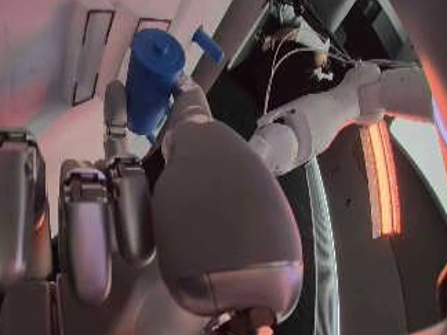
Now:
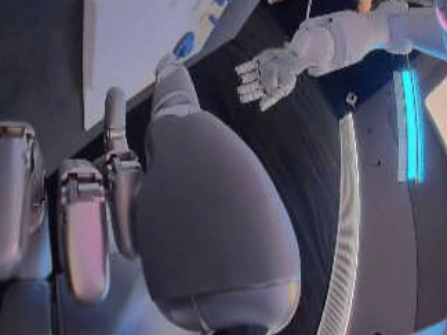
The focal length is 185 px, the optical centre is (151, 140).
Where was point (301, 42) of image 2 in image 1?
[258, 147]
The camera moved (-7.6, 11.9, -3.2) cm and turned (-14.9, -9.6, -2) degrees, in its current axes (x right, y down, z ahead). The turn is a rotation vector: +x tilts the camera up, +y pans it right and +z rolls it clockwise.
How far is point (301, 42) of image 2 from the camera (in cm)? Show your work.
Match in image 1: (258, 147)
Lens distortion: too large to triangulate
Estimated depth ≈ 31.4 cm
